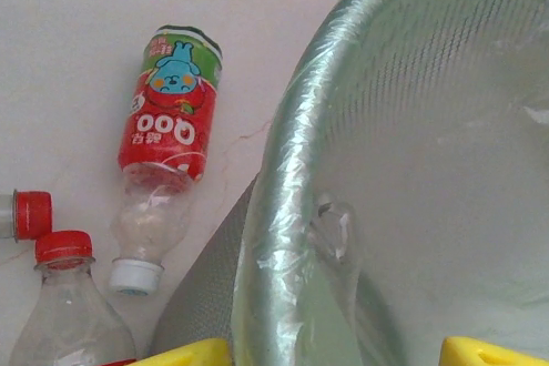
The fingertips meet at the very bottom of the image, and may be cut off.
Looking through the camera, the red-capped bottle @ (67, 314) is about 24.8 cm away.
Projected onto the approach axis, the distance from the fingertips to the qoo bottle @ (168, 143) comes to 21.5 cm.
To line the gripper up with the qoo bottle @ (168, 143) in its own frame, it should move 11.3 cm left and 2.4 cm down.
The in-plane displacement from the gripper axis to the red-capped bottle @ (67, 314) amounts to 15.2 cm left and 9.6 cm down.
